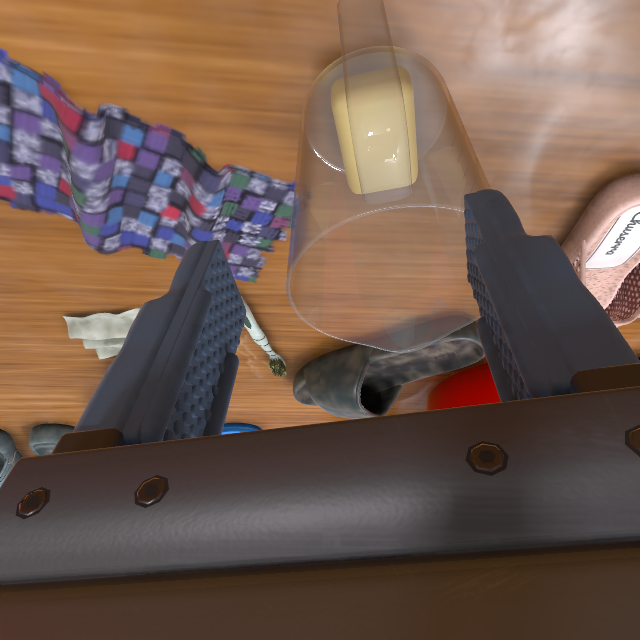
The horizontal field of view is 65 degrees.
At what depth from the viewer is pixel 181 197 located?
38.9cm

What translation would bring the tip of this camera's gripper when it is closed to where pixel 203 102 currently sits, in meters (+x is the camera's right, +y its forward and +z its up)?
(-0.084, 0.177, 0.124)

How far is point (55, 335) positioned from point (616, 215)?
564 mm

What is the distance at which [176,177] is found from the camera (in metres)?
0.374

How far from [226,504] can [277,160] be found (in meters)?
0.339

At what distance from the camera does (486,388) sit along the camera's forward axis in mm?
622

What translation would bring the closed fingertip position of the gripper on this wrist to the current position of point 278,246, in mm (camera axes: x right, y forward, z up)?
(-45, 298, 47)

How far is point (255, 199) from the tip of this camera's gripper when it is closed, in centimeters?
26.2

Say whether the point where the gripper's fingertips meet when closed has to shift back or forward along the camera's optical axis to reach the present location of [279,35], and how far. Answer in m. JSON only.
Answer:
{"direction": "forward", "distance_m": 0.143}

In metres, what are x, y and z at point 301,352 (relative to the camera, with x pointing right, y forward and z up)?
(-0.023, 0.614, -0.040)

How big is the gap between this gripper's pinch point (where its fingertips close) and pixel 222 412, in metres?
0.059

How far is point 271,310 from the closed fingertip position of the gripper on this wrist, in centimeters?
38.8

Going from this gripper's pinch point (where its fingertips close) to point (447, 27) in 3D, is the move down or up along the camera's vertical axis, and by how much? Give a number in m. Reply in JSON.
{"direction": "up", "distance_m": 0.153}

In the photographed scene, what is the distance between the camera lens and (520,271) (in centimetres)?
10.3

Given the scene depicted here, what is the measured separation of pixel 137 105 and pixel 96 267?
0.187 metres

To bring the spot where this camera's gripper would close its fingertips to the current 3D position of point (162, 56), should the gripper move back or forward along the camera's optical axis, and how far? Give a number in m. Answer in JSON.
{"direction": "forward", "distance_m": 0.151}

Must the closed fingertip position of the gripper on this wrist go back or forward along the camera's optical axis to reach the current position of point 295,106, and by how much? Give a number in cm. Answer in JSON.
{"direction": "forward", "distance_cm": 18.2}

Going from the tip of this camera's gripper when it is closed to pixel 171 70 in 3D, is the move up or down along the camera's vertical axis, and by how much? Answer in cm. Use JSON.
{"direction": "up", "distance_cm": 13.6}

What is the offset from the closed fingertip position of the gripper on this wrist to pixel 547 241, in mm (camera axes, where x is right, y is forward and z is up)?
(42, -43, -2)

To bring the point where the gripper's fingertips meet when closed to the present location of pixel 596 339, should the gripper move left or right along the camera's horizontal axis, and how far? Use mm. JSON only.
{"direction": "right", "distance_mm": 38}
